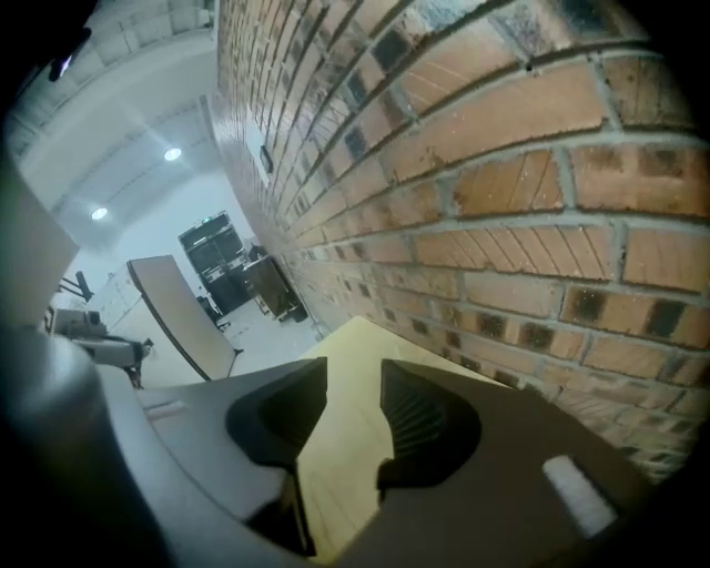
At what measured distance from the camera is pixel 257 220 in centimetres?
181.0

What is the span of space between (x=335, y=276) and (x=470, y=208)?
50.6cm

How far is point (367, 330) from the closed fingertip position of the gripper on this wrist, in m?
0.445

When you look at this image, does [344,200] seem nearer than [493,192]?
No

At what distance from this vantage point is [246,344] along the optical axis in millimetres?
2465

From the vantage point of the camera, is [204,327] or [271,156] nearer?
[271,156]

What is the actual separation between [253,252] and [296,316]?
6.481ft

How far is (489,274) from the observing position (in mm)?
167

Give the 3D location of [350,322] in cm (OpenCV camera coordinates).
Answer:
(-1.5, 16.9, 60.9)

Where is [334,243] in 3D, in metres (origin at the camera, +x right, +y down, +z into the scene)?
(-0.055, -0.095, 0.466)

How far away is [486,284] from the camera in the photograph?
0.177 metres

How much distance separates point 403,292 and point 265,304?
2.676m

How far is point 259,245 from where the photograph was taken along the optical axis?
12.365 ft

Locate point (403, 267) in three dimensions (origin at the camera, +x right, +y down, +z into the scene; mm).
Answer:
(88, -16, 292)

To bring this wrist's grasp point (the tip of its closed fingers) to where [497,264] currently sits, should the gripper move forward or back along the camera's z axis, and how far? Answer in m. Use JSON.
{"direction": "forward", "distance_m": 0.048}

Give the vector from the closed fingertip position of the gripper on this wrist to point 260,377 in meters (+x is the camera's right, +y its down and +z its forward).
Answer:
(-0.036, -0.007, -0.043)

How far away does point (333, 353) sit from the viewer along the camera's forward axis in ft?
1.610

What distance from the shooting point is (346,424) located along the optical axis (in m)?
0.273

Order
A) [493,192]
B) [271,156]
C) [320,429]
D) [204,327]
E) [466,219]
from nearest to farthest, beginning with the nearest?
[493,192], [466,219], [320,429], [271,156], [204,327]

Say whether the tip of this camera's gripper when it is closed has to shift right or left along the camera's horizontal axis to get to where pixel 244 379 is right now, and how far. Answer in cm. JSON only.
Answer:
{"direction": "left", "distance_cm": 4.1}

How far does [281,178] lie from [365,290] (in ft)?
1.634

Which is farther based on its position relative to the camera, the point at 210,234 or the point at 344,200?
the point at 210,234

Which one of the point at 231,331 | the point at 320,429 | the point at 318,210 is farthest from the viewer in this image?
the point at 231,331

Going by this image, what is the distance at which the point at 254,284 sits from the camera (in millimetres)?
2359

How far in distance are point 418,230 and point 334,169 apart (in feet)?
0.659

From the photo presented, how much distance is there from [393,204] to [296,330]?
8.166 ft

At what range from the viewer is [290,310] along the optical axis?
97.45 inches
